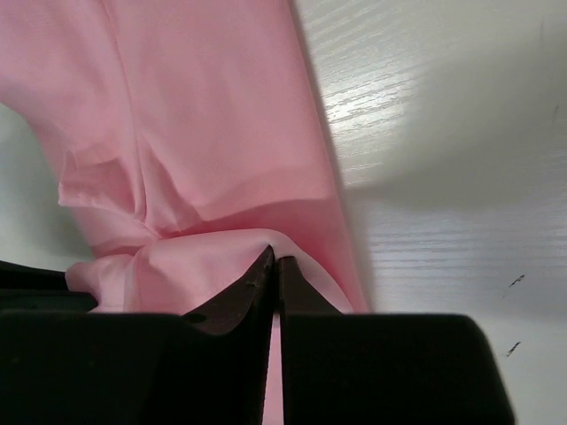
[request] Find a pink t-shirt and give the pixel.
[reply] (204, 133)
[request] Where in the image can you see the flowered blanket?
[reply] This image doesn't seem to have a flowered blanket in it.
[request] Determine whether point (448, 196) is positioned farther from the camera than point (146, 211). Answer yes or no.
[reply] No
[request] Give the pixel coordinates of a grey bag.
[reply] The camera can't see the grey bag from here.
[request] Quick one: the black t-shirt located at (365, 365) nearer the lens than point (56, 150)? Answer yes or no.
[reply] I'd need a view that shows the black t-shirt, and this one doesn't.
